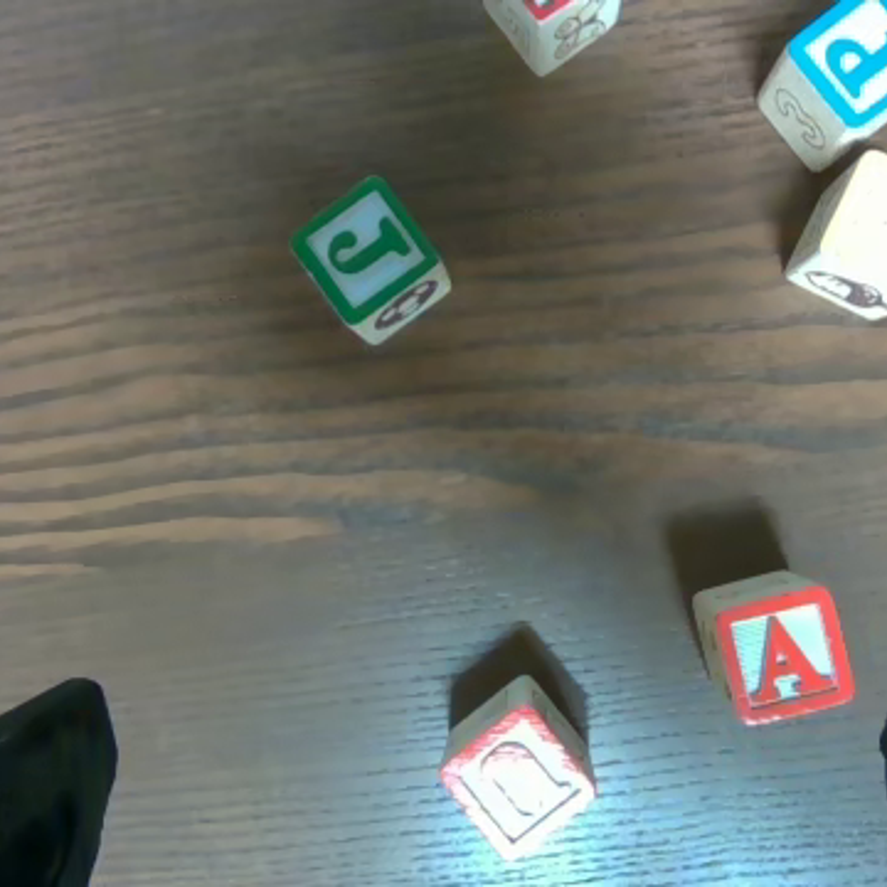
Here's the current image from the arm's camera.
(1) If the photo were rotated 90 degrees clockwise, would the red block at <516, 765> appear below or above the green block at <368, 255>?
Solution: below
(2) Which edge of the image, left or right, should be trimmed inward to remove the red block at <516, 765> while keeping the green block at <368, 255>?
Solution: right
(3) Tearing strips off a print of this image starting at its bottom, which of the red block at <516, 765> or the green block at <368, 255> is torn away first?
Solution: the red block
